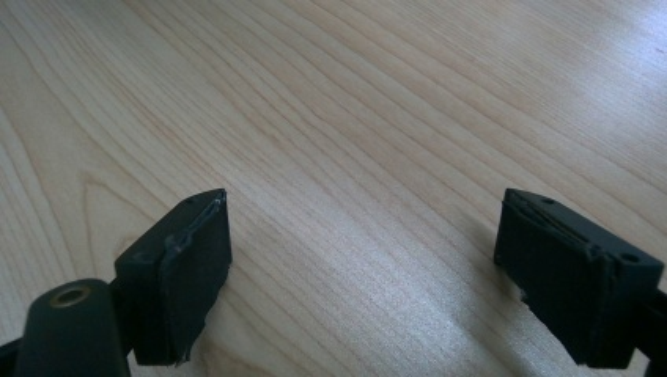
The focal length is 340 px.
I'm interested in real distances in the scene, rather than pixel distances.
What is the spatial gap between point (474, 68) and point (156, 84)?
13.0cm

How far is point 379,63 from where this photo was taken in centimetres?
14.2

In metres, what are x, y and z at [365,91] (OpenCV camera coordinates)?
(0.013, -0.038, 0.135)

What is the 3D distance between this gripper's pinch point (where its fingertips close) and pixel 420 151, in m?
0.031

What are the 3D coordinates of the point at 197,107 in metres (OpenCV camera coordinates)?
(-0.052, -0.031, 0.132)

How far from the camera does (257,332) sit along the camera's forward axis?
3.67 inches

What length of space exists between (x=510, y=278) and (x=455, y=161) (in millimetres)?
42

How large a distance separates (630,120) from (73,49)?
9.00 inches

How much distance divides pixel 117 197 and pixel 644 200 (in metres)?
0.174

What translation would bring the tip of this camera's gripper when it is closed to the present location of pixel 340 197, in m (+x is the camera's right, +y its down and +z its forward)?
(-0.006, -0.004, 0.000)

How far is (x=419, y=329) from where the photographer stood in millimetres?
93

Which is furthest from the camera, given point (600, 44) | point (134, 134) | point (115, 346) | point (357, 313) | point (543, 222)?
point (600, 44)

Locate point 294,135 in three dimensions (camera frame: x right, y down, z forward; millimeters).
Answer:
(-14, -19, 125)

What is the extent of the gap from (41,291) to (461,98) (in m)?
0.154

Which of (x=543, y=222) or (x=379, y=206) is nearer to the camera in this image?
(x=543, y=222)

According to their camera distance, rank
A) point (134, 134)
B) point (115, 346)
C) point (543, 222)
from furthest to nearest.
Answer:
point (134, 134) > point (543, 222) > point (115, 346)

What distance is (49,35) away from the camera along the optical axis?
0.153 m

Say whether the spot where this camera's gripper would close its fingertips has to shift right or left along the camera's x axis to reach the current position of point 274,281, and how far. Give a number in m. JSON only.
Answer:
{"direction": "left", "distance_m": 0.026}

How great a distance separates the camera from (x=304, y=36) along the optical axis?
151 mm

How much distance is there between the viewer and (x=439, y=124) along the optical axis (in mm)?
127

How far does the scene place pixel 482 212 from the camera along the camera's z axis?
11.0 centimetres

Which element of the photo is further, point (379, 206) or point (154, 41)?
point (154, 41)

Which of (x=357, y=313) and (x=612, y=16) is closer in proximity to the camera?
(x=357, y=313)

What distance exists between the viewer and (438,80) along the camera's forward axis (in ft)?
0.450

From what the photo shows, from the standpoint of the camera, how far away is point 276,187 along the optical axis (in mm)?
115

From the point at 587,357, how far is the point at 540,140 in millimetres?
86

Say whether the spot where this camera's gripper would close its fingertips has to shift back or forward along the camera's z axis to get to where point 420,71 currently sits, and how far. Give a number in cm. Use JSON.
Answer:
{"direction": "forward", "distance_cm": 2.8}
